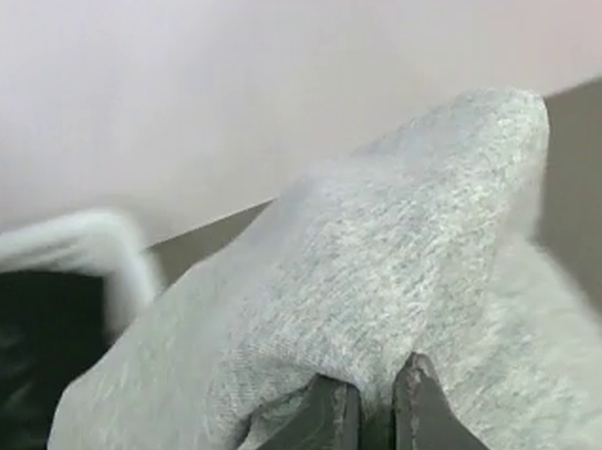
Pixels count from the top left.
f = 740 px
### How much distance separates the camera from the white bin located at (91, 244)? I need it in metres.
0.613 m

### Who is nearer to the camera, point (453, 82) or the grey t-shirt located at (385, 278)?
the grey t-shirt located at (385, 278)

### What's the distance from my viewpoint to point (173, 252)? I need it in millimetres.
701 mm

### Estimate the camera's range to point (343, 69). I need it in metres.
0.641 m

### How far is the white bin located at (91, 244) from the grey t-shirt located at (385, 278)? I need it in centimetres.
50.8 cm

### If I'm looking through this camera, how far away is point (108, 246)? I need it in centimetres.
60.9 cm

